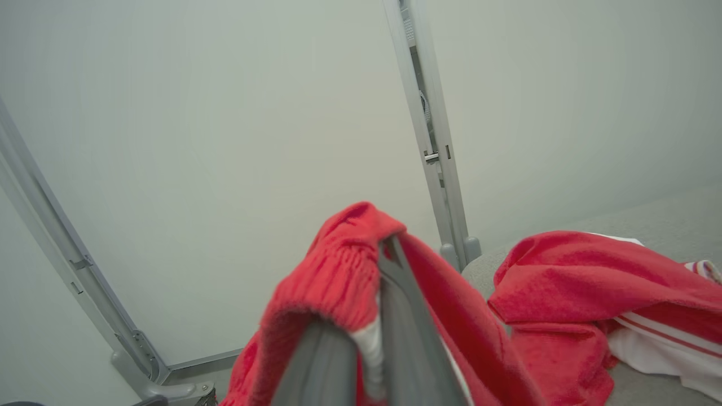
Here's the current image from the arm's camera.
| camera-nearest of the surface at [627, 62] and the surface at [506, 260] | the surface at [506, 260] |
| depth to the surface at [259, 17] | 595 millimeters |
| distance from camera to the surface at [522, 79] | 634 millimeters |
